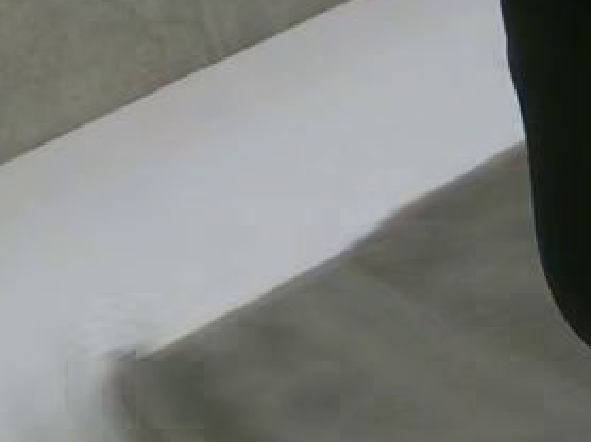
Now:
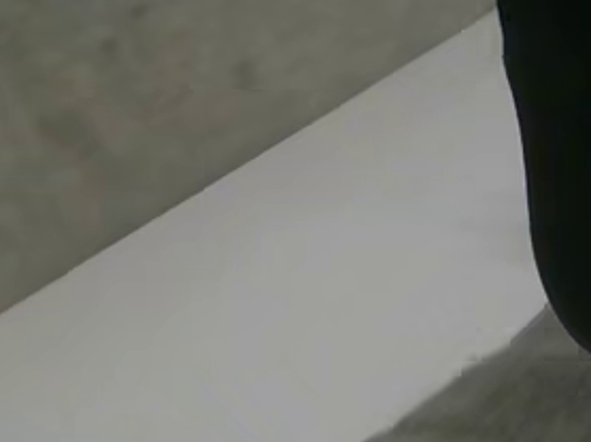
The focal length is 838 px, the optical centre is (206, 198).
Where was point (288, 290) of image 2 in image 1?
[429, 89]
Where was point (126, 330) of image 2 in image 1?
[263, 117]
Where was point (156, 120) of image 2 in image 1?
out of view
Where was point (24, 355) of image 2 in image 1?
[162, 134]
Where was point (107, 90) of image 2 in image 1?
out of view
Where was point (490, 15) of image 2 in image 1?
out of view
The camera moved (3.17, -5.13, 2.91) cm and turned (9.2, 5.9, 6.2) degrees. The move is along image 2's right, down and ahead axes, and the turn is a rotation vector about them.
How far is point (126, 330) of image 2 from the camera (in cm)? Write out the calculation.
Same point in image 1: (263, 117)
Lens distortion: small
With the camera's turn undone = (263, 117) rotated by (-9.2, -5.9, -6.2) degrees = (175, 251)
Disparity in y = 251 − 330 = -79 px
Pixels from centre = 251 − 198 = 53 px
Depth = (focal length × move down − pixels from centre × move ahead) / disparity = (838 × (-5.13) − 53 × 2.91) / (-79) = (-4298.94 − 154.23) / (-79) = -4453.17 / (-79) = 56.4 cm
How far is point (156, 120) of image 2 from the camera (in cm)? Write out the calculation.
Same point in image 1: out of view, so can't triangulate
Estimated depth ≈ 73.8 cm
